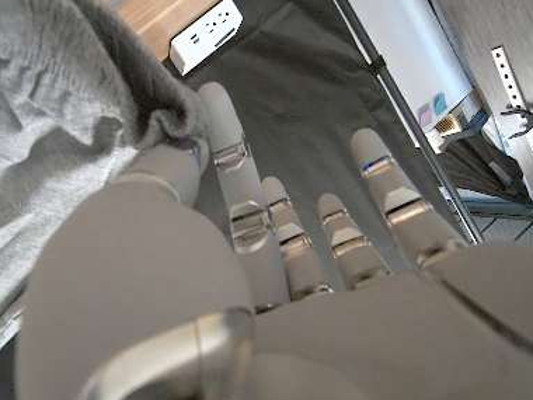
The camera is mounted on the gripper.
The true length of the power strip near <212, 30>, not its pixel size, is 0.152 m.
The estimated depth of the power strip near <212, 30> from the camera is 0.591 m.
